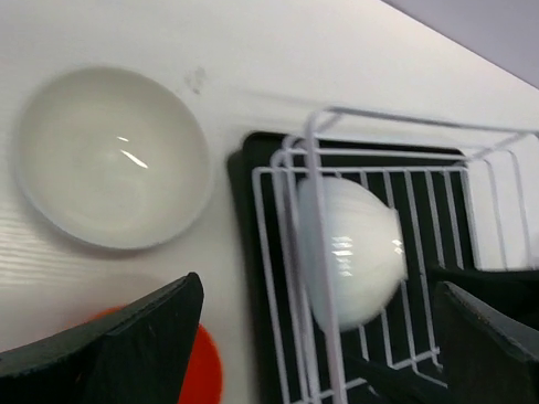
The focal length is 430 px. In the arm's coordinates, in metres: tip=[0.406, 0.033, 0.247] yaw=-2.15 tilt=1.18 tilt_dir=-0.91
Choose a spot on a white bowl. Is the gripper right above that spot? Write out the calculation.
White bowl: at (111, 157)
Where the gripper would land: (144, 302)
Offset right in the picture ≈ -0.035 m
Offset up in the picture ≈ 0.105 m
Picture right, in the arm's axes = (cos(yaw), sin(yaw)) = (cos(-2.15), sin(-2.15)) = (-0.547, -0.837)
Picture up, in the arm's axes = (-sin(yaw), cos(yaw)) = (0.837, -0.547)
Move = offset right × picture right + offset up × picture up = -0.035 × (-0.547, -0.837) + 0.105 × (0.837, -0.547) = (0.107, -0.028) m
New position = tip + move = (0.406, 0.033) + (0.107, -0.028) = (0.513, 0.005) m
Length of the move = √(0.107² + (-0.028)²) = 0.111 m
Lined up (within 0.02 m)? 0.111 ≥ 0.02, so no
